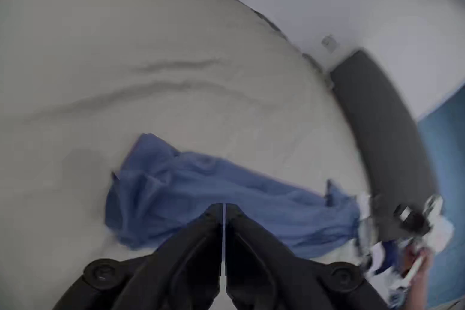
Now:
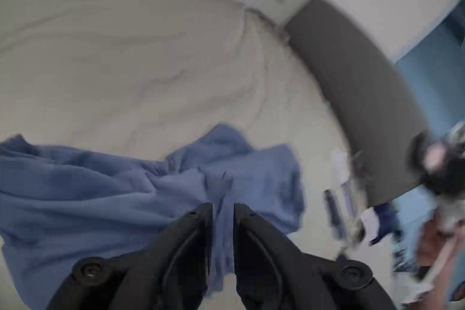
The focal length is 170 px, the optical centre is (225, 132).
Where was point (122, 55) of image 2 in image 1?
[273, 124]
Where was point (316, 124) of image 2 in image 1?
[351, 171]
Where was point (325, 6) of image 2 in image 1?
[367, 61]
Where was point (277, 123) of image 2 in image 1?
[334, 172]
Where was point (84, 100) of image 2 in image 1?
[269, 159]
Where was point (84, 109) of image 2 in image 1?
[271, 166]
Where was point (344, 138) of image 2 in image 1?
[368, 182]
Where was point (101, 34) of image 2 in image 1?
[256, 101]
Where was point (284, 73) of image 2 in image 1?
[334, 128]
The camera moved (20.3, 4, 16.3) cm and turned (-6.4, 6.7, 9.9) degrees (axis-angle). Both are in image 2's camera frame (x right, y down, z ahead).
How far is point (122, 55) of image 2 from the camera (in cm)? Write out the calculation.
In image 1: (273, 124)
Lens distortion: too large to triangulate
Estimated depth ≈ 20.2 cm
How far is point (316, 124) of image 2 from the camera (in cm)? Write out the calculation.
In image 1: (351, 171)
Lens distortion: too large to triangulate
Estimated depth ≈ 57.7 cm
